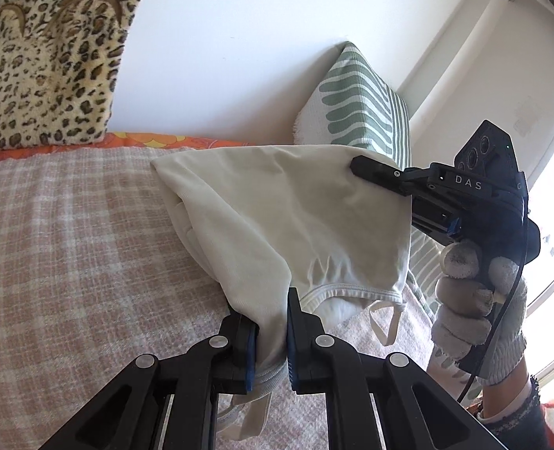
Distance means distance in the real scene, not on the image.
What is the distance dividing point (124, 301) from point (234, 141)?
0.557 metres

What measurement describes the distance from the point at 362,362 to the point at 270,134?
718 millimetres

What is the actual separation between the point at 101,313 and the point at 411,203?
0.283 meters

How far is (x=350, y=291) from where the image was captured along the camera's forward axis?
159 millimetres

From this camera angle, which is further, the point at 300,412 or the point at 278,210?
the point at 300,412

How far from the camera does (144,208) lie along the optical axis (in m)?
0.266

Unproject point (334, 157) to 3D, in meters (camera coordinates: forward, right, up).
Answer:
(0.184, 0.047, 0.054)

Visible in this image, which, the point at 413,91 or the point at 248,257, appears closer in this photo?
the point at 248,257

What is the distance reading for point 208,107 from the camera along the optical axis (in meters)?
0.516

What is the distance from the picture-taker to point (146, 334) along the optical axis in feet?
0.558

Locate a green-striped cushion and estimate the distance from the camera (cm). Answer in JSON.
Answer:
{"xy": [358, 102], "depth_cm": 58.4}

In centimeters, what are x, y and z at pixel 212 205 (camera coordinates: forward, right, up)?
(11.5, -3.2, 1.0)

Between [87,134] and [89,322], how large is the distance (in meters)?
0.304

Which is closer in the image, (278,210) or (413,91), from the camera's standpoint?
(278,210)

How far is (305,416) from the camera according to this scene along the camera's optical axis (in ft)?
0.590

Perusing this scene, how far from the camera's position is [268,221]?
0.145 meters

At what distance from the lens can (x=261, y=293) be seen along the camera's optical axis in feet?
0.310

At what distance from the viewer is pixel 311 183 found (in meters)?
0.178

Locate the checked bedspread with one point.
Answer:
(61, 255)
